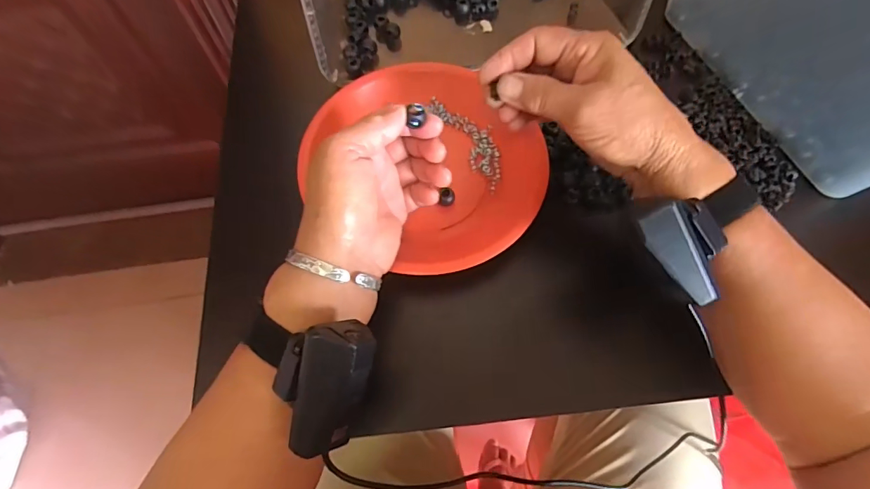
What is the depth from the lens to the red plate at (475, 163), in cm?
36.9
